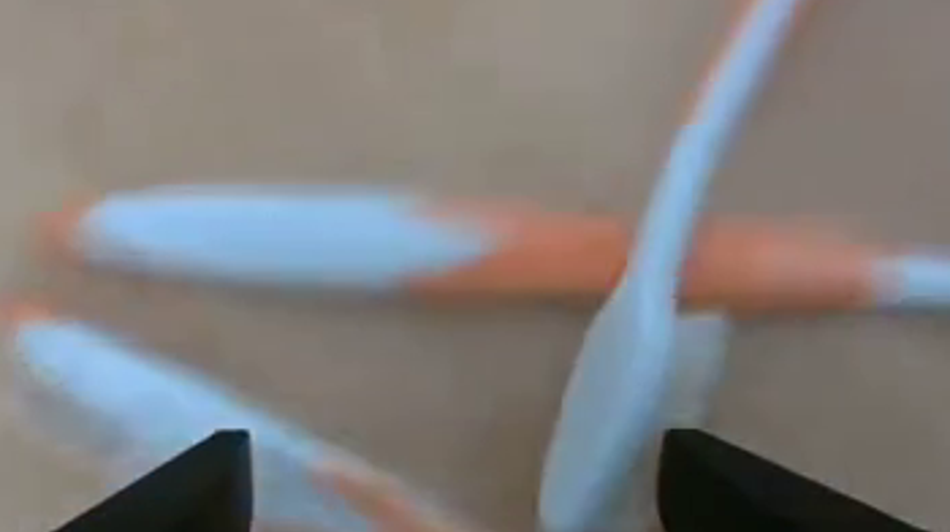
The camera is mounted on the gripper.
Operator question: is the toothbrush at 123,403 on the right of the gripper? No.
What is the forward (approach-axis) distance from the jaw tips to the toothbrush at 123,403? 1.7 cm.
